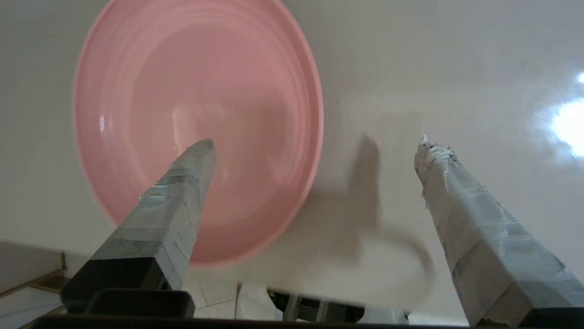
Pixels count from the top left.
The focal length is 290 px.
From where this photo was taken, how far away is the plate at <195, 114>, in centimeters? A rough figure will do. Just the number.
22

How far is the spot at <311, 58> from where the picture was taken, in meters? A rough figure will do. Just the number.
0.16

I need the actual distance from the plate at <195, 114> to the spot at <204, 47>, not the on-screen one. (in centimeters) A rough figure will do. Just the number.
5

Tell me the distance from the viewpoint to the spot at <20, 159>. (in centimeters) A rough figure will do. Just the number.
30

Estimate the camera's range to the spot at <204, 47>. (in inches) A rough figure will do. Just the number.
8

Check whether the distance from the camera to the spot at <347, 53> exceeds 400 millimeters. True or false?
False.

